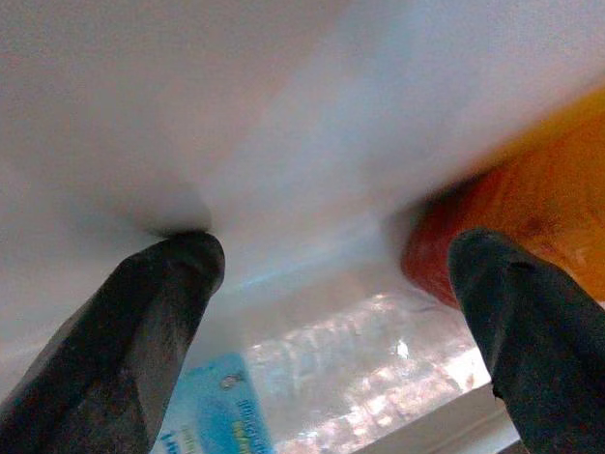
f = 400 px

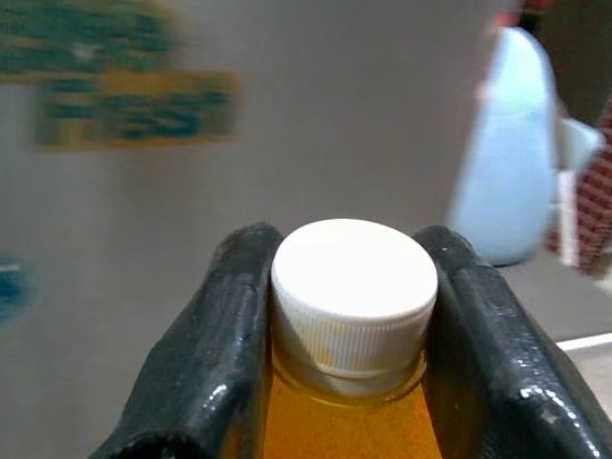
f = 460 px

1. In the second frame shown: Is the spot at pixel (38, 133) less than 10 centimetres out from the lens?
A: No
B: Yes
A
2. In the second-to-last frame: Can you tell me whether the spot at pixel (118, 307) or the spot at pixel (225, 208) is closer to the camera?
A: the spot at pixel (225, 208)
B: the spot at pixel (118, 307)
B
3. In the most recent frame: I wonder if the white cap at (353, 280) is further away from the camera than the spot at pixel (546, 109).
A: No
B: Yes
A
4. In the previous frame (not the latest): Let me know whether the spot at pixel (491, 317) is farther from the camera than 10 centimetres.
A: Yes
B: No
B
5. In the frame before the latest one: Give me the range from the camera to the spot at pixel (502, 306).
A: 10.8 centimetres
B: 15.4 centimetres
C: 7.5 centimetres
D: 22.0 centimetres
C
